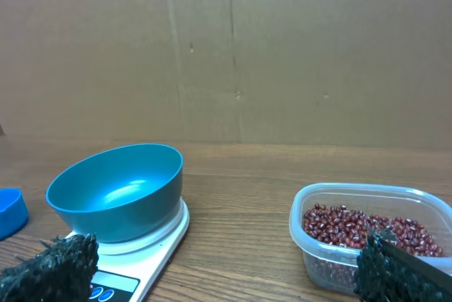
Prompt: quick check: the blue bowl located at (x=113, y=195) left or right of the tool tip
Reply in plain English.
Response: Left, as far as I can tell.

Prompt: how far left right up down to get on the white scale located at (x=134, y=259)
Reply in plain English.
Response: Go 11.5 centimeters left and 17.7 centimeters down.

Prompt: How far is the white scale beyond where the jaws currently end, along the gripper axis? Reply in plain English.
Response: That'd be 16.3 centimeters.

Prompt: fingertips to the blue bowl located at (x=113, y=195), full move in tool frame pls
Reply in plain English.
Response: Shift 18.0 centimeters left, 16.2 centimeters down and 27.0 centimeters forward.

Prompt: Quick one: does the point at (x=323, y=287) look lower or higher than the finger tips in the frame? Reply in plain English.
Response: The point at (x=323, y=287) is lower in the frame.

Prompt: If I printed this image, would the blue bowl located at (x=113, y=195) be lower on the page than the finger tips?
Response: No.

